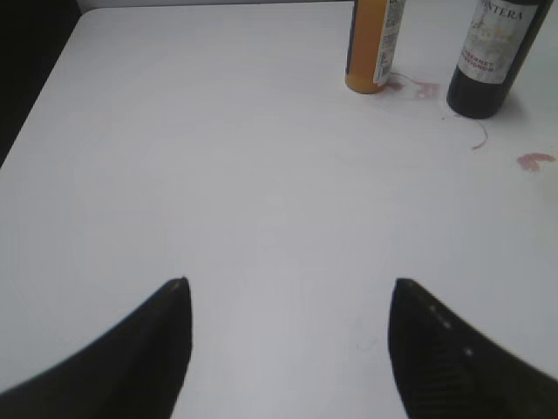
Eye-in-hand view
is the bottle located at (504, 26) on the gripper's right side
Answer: Yes.
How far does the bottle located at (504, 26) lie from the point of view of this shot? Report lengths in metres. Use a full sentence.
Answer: From where the picture was taken, the bottle located at (504, 26) is about 0.383 metres away.
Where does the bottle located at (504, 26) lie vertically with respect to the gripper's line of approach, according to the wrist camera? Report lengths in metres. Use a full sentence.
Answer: For the arm to point straight at the bottle located at (504, 26), its up/down shift in the gripper's own frame is 0.080 metres up.
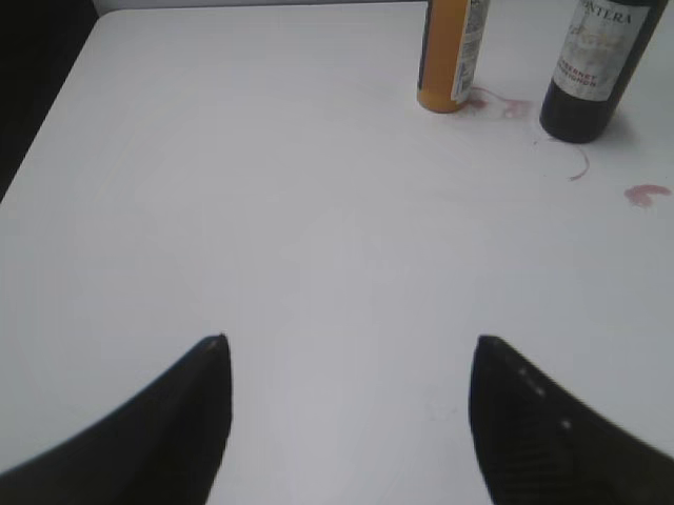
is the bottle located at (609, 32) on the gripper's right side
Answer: Yes.
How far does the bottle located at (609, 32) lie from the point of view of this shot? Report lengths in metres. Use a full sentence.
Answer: From where the picture was taken, the bottle located at (609, 32) is about 0.383 metres away.
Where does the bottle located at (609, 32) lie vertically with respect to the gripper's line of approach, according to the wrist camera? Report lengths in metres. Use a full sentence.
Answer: For the arm to point straight at the bottle located at (609, 32), its up/down shift in the gripper's own frame is 0.080 metres up.
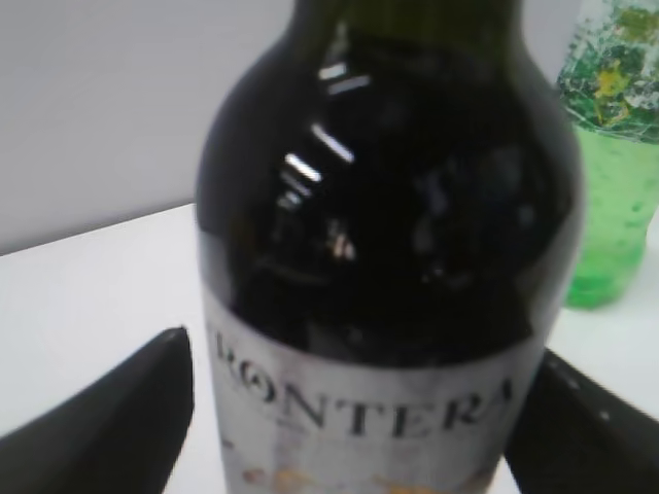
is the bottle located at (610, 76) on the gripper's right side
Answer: Yes.
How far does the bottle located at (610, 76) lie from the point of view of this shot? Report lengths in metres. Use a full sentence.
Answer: From where the picture was taken, the bottle located at (610, 76) is about 0.202 metres away.
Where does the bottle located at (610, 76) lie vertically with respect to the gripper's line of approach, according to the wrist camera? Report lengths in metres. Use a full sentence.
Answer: For the arm to point straight at the bottle located at (610, 76), its up/down shift in the gripper's own frame is 0.059 metres up.
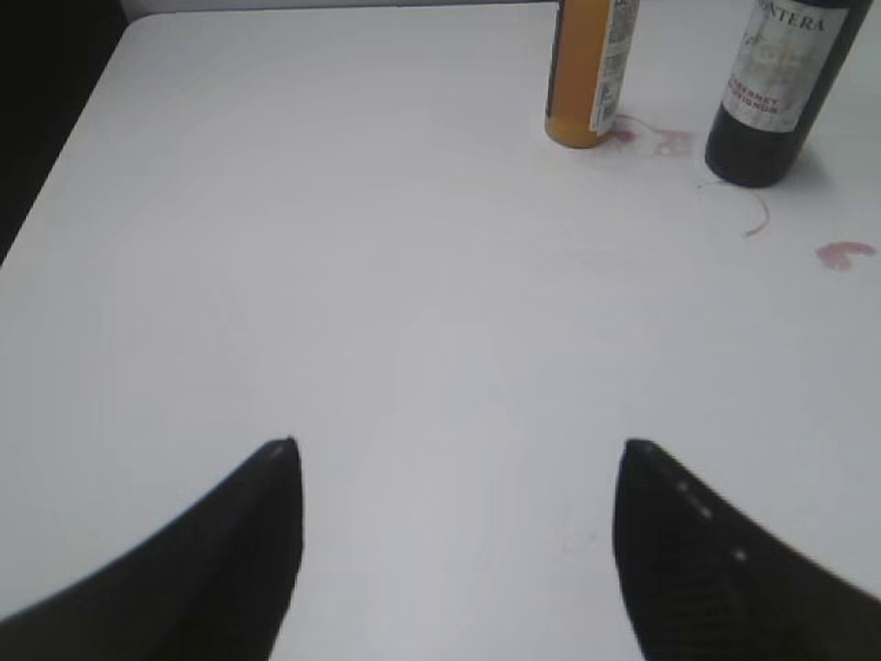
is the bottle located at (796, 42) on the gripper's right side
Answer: Yes.
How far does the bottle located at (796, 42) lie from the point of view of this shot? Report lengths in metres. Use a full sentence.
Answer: From where the picture was taken, the bottle located at (796, 42) is about 0.384 metres away.
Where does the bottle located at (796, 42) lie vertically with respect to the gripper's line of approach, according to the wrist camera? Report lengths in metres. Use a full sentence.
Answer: For the arm to point straight at the bottle located at (796, 42), its up/down shift in the gripper's own frame is 0.080 metres up.
